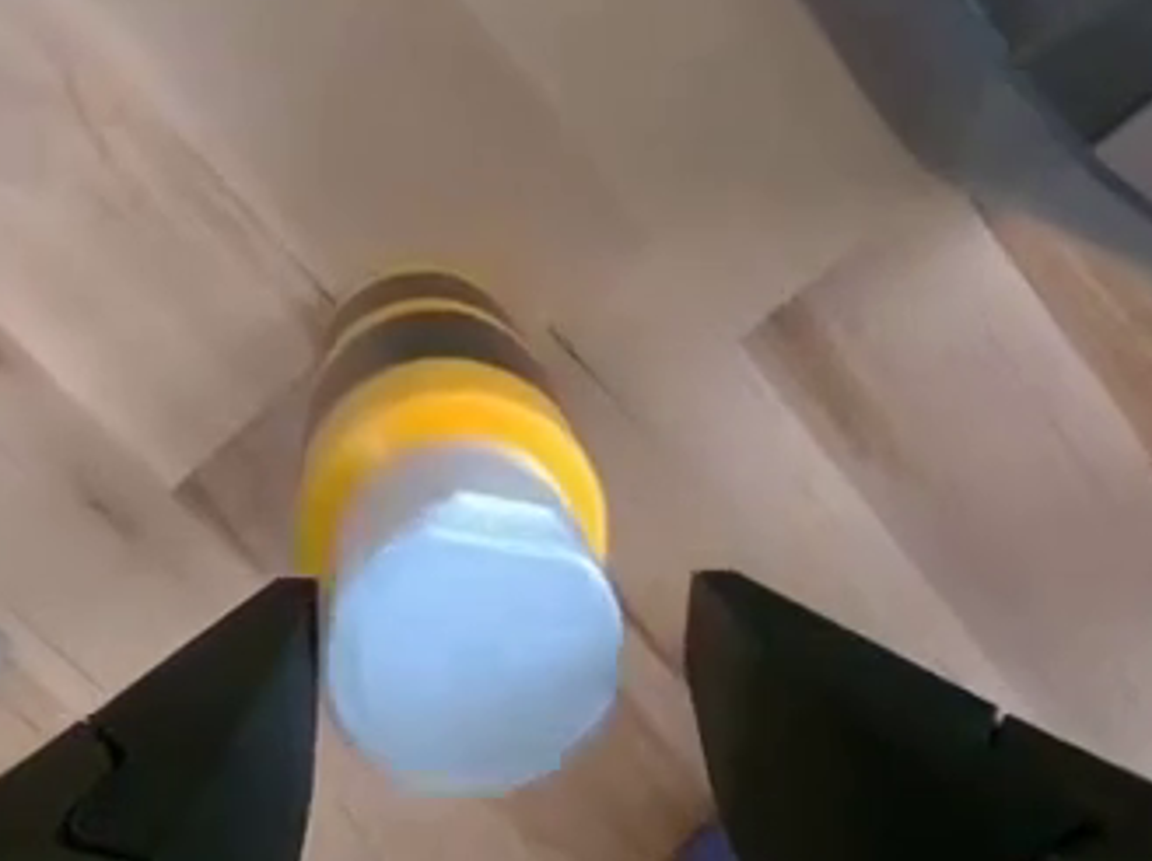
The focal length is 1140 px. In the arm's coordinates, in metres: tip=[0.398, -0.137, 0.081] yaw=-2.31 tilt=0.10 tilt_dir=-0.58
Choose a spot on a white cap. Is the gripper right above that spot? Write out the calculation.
White cap: pixel (463, 614)
Where the gripper would land: (526, 613)
Offset right in the picture ≈ -0.006 m
Offset up in the picture ≈ 0.005 m
Picture right, in the arm's axes = (cos(yaw), sin(yaw)) = (cos(-2.31), sin(-2.31)) = (-0.674, -0.739)
Picture up, in the arm's axes = (-sin(yaw), cos(yaw)) = (0.739, -0.674)
Move = offset right · picture right + offset up · picture up = -0.006 · (-0.674, -0.739) + 0.005 · (0.739, -0.674) = (0.008, 0.001) m
New position = tip + move = (0.398, -0.137) + (0.008, 0.001) = (0.406, -0.136) m
Length of the move = √(0.008² + 0.001²) = 0.008 m
Lined up (within 0.02 m)? 0.008 < 0.02, so yes
